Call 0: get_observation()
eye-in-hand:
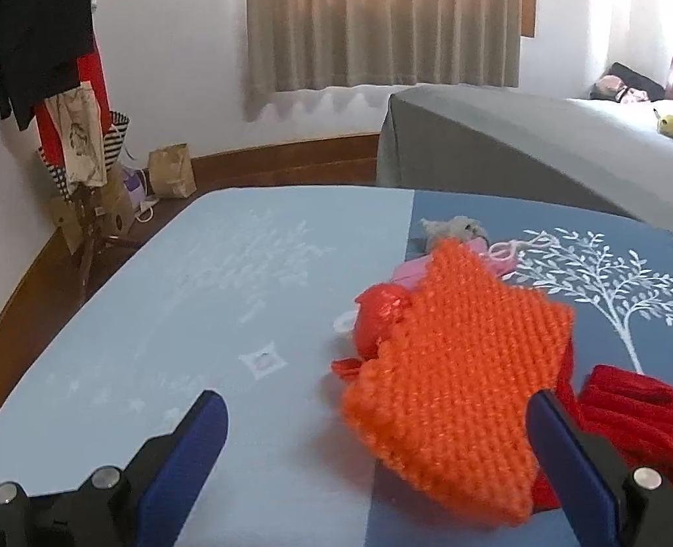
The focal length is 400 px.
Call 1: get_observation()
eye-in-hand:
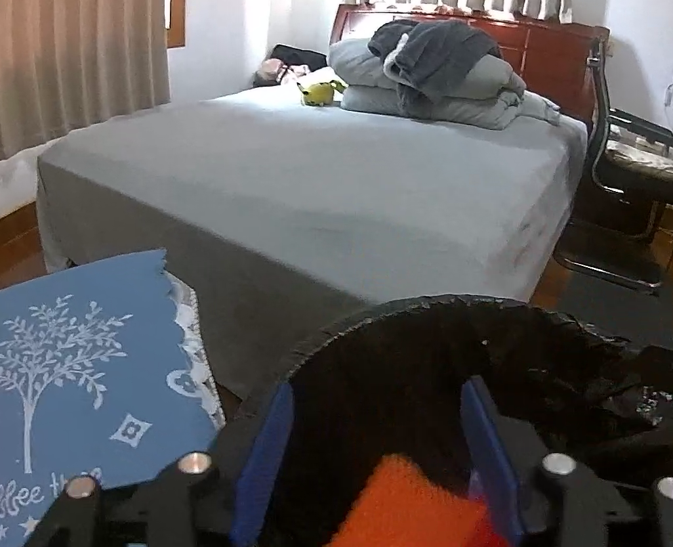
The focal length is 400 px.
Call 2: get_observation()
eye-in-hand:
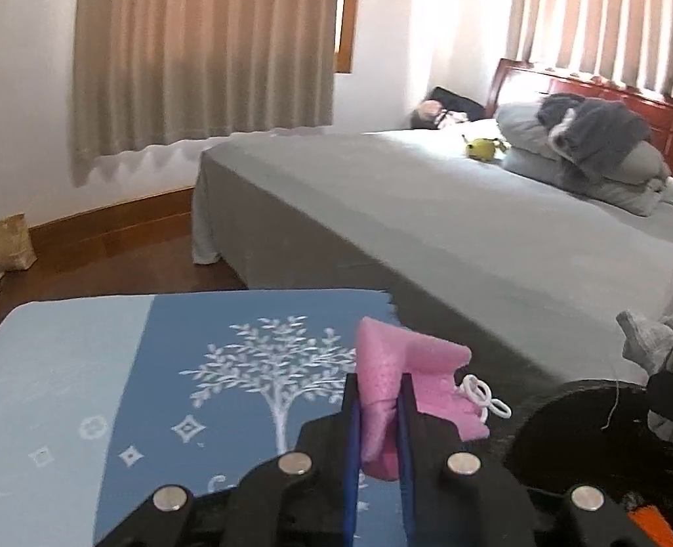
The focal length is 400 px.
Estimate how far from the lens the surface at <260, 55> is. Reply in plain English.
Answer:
Around 198.8cm.
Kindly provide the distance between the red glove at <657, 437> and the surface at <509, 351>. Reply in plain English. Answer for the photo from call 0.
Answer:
About 9.8cm.
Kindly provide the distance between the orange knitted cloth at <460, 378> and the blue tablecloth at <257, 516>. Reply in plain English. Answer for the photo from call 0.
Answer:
Around 11.6cm, point to point.
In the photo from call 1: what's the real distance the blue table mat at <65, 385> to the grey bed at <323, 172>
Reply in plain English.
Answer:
roughly 65.0cm
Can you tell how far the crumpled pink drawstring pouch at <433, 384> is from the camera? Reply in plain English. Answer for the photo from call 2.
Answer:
13.8cm from the camera.
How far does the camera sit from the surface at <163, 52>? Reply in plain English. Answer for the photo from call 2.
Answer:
I'd estimate 168.8cm.
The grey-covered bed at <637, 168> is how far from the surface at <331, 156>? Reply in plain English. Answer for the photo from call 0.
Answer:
About 165.5cm.
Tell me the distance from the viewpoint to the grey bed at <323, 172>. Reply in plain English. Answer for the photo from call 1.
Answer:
That's 81.7cm.
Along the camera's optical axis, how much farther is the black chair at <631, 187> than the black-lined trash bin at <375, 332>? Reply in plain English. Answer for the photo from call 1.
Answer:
Something like 85.8cm.
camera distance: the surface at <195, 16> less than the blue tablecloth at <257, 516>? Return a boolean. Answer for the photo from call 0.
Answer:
False
